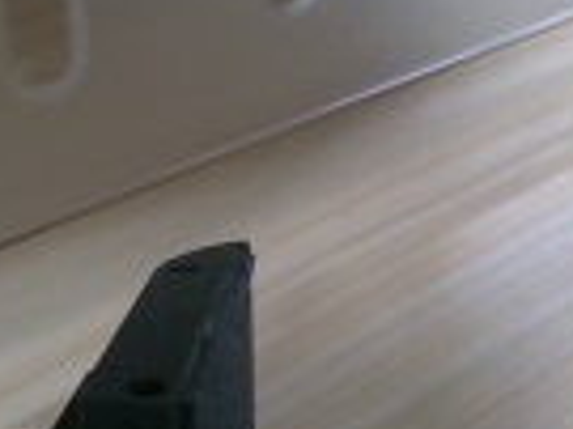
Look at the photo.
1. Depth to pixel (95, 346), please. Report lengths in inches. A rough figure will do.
6in.
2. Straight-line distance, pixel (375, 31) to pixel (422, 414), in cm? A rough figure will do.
7cm.
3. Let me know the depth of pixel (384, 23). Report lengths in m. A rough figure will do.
0.16m.
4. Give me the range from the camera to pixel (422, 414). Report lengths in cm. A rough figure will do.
14cm.
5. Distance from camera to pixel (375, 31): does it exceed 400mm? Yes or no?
No.
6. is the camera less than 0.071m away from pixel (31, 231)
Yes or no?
No.
